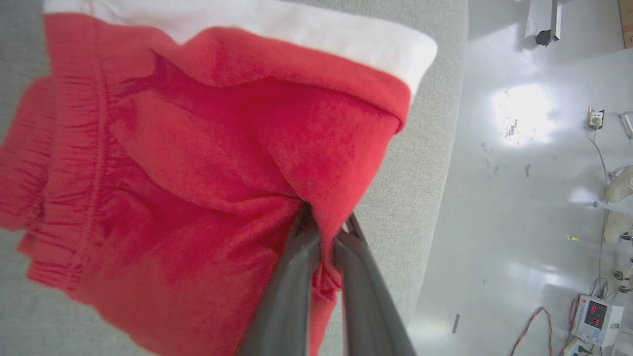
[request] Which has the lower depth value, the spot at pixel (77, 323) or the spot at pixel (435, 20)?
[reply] The spot at pixel (77, 323)
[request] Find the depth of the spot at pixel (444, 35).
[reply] 0.250 m
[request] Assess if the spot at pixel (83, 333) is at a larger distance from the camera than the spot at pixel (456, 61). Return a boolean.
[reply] False
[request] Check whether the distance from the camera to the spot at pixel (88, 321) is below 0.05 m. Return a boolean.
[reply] False
